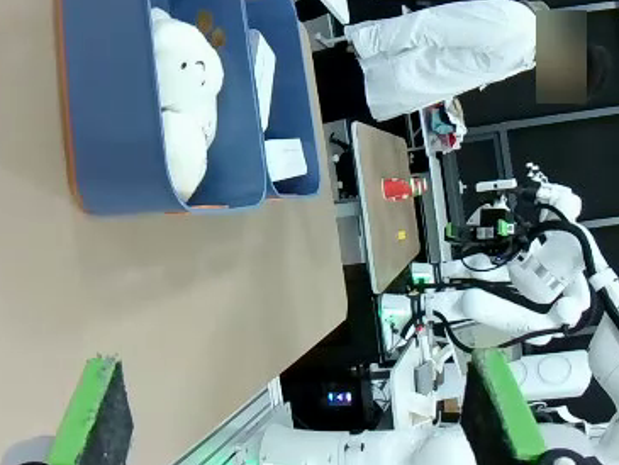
[INFO] depth reading for the point at (133,245): 1.8 feet
[INFO] lens-to-point at (346,404) distance: 8.3 feet
[INFO] the point at (306,216) camera depth: 3.4 feet
[INFO] farther target (the point at (419,285), the point at (555,156)): the point at (555,156)
